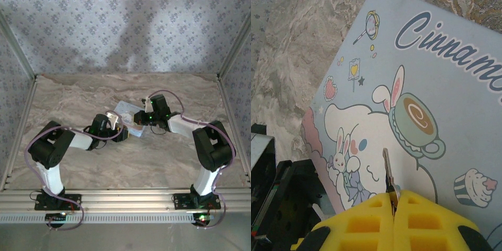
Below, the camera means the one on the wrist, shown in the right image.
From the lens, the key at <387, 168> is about 4 inches away.
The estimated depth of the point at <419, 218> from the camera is 3 inches.
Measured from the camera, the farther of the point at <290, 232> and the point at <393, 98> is the point at <290, 232>.
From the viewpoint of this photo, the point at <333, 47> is 12 inches away.
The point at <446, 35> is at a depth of 4 inches.
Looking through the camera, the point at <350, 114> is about 5 inches away.
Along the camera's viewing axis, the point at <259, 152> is 5 inches out.
